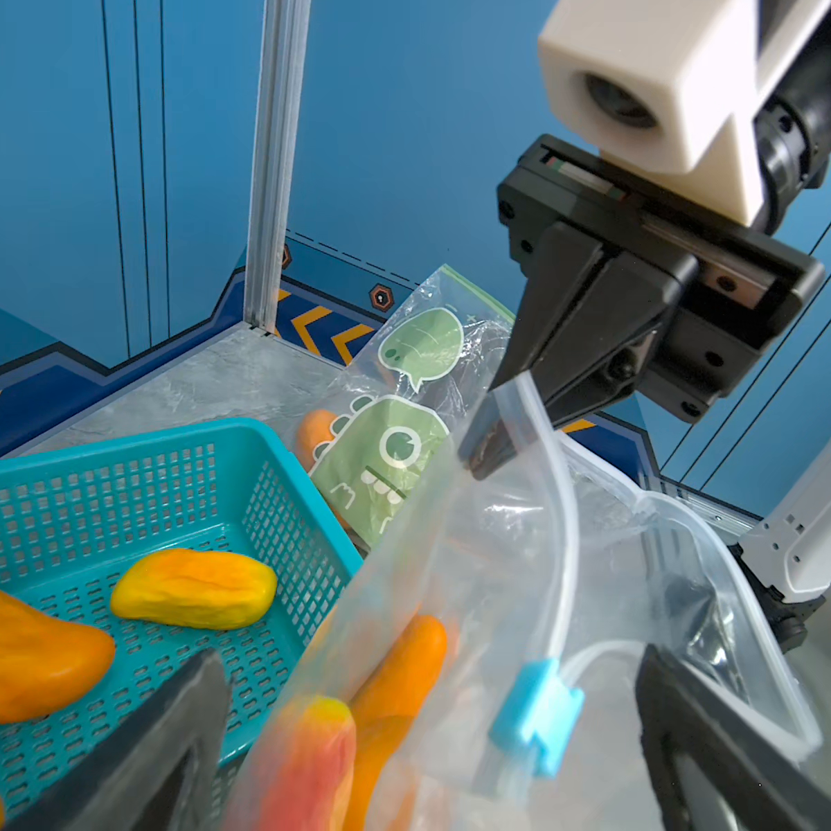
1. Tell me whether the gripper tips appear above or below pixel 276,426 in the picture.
below
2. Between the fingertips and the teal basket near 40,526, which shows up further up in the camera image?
the teal basket near 40,526
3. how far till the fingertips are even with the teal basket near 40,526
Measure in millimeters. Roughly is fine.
229
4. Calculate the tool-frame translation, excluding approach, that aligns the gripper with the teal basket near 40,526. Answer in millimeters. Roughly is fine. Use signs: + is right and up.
[-314, -159]
